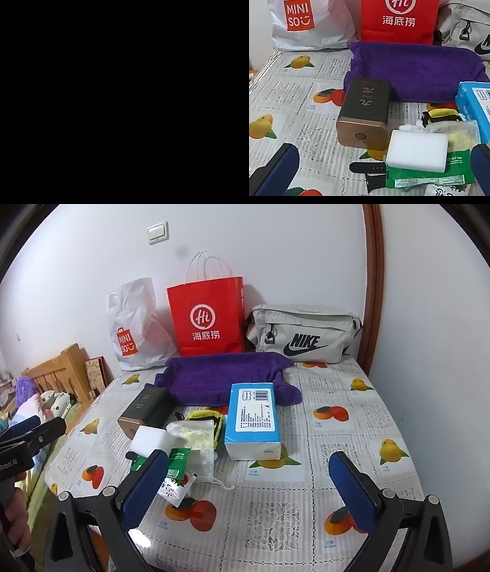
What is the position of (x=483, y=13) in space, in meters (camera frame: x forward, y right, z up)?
(0.522, 0.352, 0.261)

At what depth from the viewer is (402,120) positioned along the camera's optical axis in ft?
1.31

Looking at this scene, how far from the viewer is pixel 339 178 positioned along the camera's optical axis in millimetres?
298

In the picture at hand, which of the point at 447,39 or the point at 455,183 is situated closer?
the point at 455,183

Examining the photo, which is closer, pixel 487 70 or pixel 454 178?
pixel 454 178

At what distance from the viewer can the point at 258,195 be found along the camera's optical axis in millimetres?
67

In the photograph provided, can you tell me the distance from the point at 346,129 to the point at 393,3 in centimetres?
39.3

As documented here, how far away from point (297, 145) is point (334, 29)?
1.116 ft

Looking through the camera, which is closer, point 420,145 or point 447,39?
point 420,145

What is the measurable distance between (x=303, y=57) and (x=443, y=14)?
18.05 inches

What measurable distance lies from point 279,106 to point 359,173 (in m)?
0.23

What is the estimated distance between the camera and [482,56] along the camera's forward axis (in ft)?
1.89

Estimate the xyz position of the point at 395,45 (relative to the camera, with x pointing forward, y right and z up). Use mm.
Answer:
(565, 73, 149)

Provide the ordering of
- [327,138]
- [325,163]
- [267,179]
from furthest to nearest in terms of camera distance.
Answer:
[327,138] > [325,163] > [267,179]

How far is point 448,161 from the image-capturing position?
0.27 meters

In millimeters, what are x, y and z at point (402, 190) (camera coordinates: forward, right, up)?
(276, 47, -137)

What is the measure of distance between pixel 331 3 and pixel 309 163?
1.263 ft

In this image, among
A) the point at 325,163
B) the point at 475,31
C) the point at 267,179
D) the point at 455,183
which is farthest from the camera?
the point at 475,31

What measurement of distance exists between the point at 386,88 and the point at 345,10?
12.20 inches

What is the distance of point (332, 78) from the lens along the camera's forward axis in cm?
49.1

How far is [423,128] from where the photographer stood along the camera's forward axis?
0.35m

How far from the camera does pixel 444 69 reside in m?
0.53

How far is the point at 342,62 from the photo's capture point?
1.799 ft
